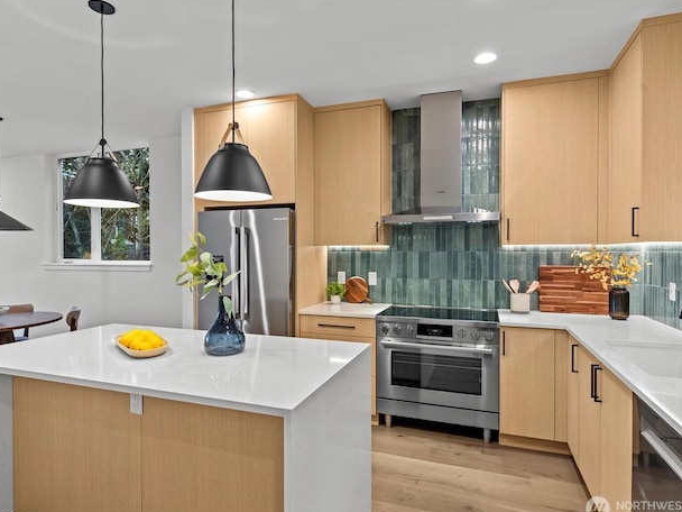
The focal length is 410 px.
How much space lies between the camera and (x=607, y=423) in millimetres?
1809

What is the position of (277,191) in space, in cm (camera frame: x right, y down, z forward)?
(-51, -52, 329)

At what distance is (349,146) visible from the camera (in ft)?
11.3

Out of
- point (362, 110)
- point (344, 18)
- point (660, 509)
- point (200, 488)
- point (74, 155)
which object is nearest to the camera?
point (660, 509)

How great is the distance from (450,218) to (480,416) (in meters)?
1.44

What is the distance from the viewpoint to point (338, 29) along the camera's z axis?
2279 mm

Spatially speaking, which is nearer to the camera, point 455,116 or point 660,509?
point 660,509

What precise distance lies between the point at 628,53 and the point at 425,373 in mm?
2409

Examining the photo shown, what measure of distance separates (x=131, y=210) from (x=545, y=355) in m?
4.62

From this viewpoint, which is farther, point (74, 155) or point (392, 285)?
point (74, 155)

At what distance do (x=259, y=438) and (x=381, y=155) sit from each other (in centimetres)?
248

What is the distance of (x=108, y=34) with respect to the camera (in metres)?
2.33

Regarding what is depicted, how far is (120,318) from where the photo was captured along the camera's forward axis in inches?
187

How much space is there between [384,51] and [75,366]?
237 centimetres

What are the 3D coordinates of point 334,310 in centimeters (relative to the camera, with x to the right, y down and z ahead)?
(-5, 44, 333)

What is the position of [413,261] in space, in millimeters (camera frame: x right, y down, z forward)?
(643, 44, 3609)

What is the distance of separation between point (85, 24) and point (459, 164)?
8.48 ft

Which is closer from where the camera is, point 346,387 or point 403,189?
point 346,387

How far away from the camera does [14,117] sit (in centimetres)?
377

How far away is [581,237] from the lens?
2.85 metres

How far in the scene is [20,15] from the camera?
6.99 feet

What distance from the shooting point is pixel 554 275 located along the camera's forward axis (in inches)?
123

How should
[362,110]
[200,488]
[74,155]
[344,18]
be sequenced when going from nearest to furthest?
1. [200,488]
2. [344,18]
3. [362,110]
4. [74,155]
